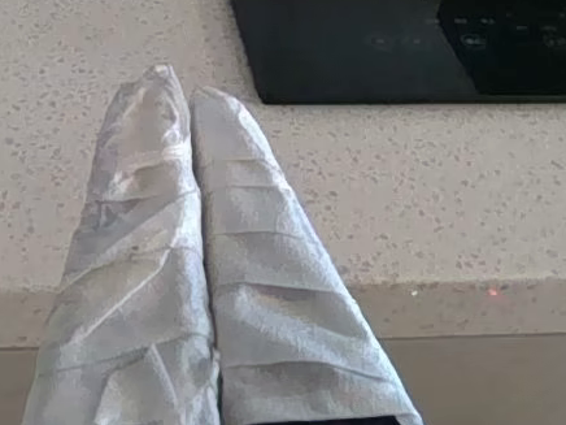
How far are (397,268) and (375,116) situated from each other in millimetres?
90

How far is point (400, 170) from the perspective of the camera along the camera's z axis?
38.1 cm

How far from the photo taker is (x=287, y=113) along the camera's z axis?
0.393 metres

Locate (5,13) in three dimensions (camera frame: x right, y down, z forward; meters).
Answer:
(-0.140, -0.101, 0.405)

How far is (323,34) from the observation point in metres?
0.436

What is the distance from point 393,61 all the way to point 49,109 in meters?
0.172

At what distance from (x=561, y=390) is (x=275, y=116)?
0.172 m

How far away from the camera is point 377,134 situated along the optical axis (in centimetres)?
39.5

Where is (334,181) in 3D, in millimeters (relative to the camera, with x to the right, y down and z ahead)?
(19, -14, 367)

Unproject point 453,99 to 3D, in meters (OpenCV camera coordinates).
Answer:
(0.077, -0.054, 0.419)

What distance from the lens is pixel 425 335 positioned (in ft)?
1.178

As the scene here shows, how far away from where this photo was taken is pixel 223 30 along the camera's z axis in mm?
430

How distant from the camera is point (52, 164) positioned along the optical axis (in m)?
0.341

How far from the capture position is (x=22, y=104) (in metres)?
0.362

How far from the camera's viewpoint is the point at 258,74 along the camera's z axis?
40.3cm
